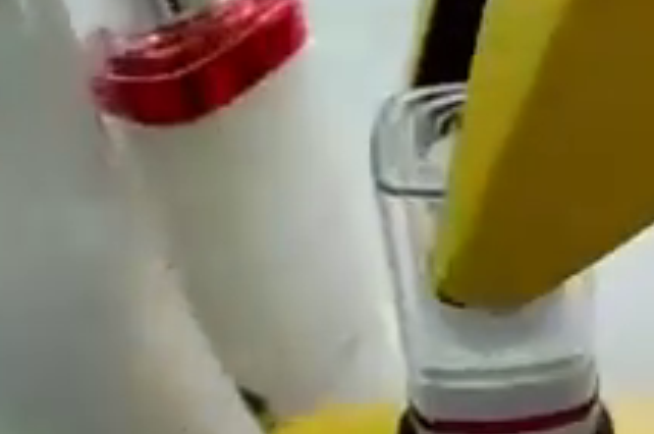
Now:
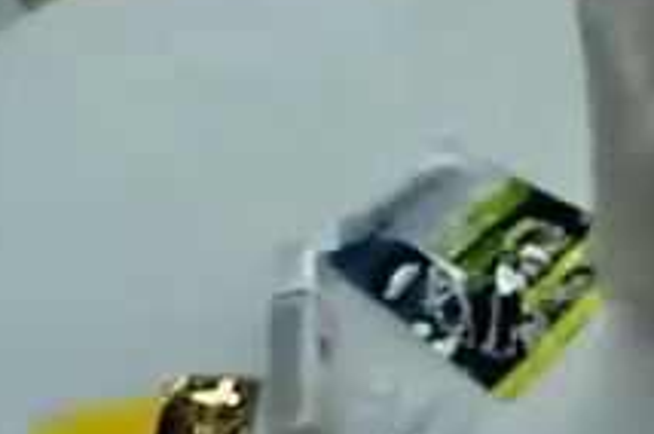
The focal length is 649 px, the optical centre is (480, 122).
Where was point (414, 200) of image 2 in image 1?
out of view
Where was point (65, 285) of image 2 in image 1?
out of view
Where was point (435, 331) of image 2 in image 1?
out of view
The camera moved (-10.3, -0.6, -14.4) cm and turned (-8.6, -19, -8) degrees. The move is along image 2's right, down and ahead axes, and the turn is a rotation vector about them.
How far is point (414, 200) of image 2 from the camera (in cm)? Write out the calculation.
Same point in image 1: out of view, so can't triangulate
Depth ~ 39.4 cm
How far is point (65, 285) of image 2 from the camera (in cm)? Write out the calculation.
Same point in image 1: out of view, so can't triangulate
Depth ~ 38.3 cm
